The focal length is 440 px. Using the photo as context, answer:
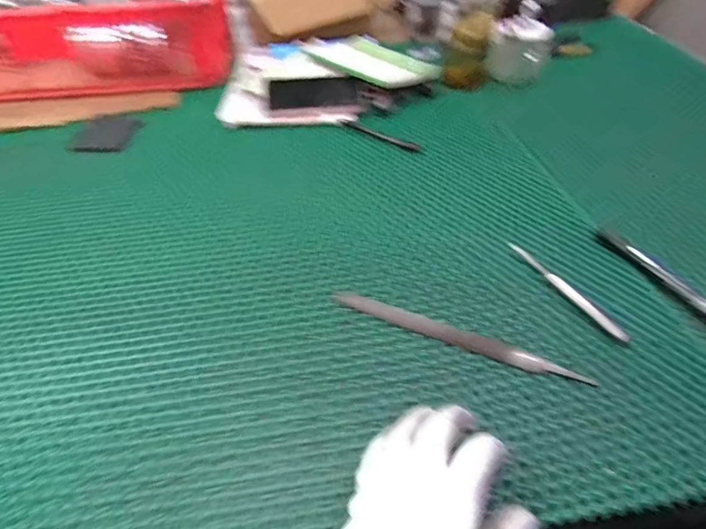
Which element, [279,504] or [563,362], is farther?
[563,362]

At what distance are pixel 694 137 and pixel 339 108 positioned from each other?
2.863 feet

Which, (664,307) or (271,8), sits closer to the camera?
(664,307)

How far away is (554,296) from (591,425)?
0.436 feet

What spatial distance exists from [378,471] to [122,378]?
0.809 ft

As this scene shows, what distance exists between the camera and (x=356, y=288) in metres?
0.472

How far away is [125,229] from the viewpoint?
52.6cm

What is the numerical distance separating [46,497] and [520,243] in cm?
51.4

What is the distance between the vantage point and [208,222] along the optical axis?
53.9 cm

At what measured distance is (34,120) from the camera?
69.8cm

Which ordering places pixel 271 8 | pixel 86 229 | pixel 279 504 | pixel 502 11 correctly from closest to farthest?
pixel 279 504 → pixel 86 229 → pixel 502 11 → pixel 271 8

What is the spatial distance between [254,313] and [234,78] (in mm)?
514

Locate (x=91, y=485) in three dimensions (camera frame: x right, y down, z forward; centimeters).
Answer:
(-20.5, 17.3, 32.5)

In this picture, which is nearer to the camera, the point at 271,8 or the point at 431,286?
the point at 431,286

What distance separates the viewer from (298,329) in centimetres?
43.3

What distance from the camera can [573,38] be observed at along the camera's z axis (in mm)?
887

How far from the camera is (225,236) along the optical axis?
52.5 centimetres

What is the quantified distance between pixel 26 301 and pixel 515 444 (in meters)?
0.500

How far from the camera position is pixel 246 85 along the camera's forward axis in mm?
741

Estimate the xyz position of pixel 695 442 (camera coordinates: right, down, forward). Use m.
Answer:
(0.268, 0.141, 0.369)

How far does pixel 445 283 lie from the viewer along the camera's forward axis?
47.9 centimetres

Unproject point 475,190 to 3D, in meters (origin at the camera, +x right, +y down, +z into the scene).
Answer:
(0.162, -0.100, 0.601)

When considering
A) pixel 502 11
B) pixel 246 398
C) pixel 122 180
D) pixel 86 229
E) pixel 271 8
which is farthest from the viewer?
pixel 271 8
